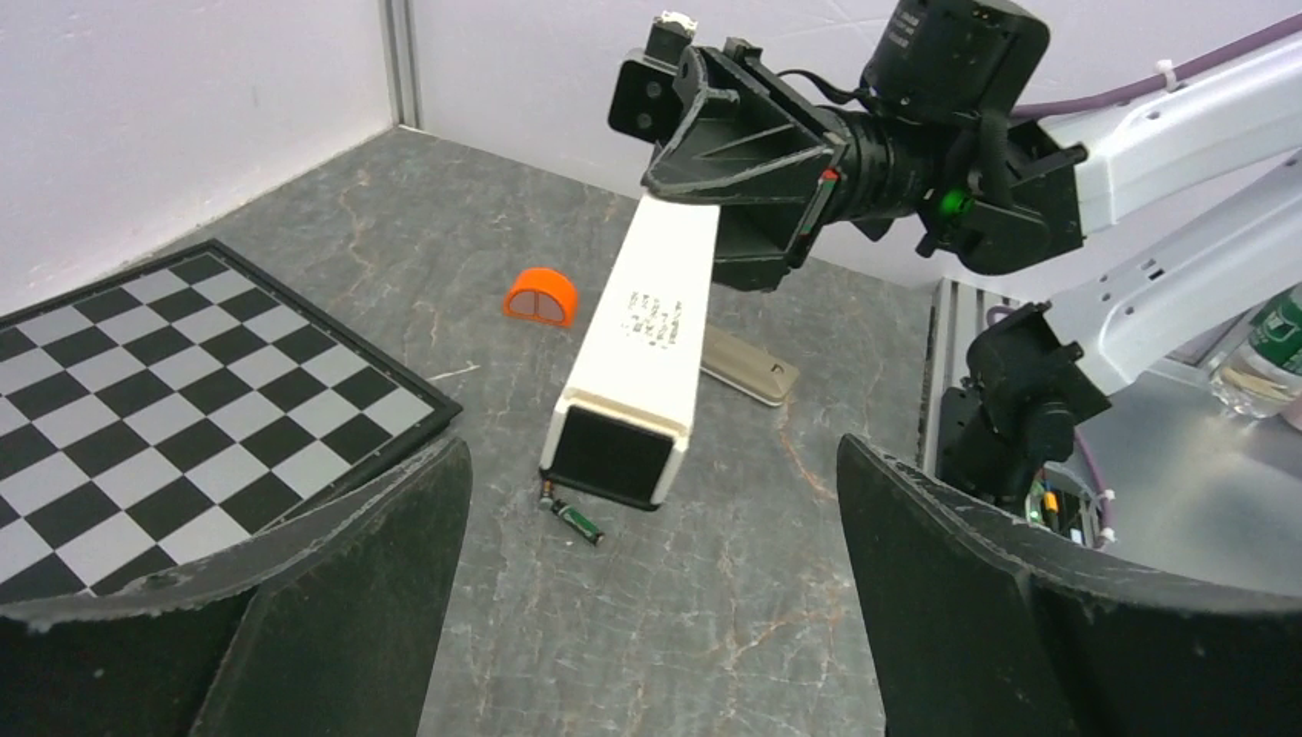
Width across the orange cap at pixel (539, 300), please. -> around 2.4 inches
